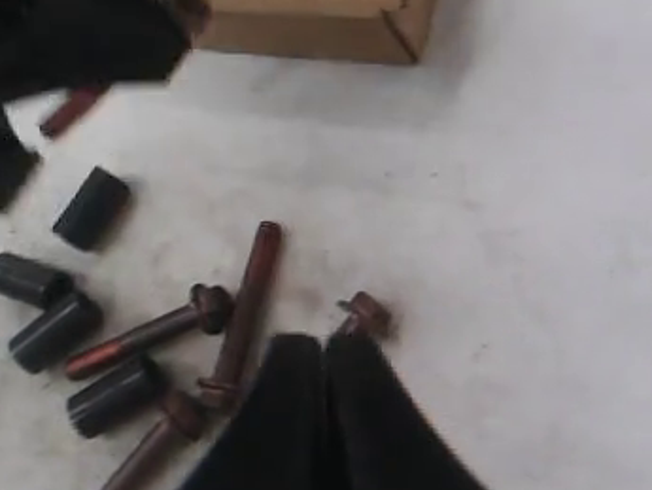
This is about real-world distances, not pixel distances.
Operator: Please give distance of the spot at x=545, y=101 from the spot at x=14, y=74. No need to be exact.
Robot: approximately 0.19 meters
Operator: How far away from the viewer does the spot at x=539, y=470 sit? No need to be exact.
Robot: approximately 0.31 meters
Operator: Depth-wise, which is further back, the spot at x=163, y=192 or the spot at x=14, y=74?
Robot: the spot at x=163, y=192
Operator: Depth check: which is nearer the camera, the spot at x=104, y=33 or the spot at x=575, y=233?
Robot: the spot at x=104, y=33
